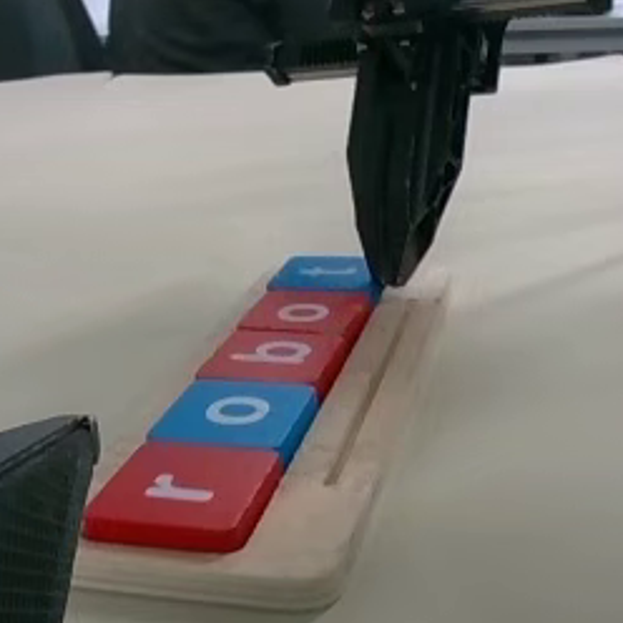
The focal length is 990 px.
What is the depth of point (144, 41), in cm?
102.5
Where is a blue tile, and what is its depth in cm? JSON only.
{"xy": [217, 410], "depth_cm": 22.1}
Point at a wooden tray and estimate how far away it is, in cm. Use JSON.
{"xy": [295, 561], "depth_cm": 17.7}
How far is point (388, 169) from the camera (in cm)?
28.6
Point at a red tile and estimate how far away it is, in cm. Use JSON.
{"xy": [254, 355], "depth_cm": 25.2}
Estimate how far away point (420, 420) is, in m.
0.234
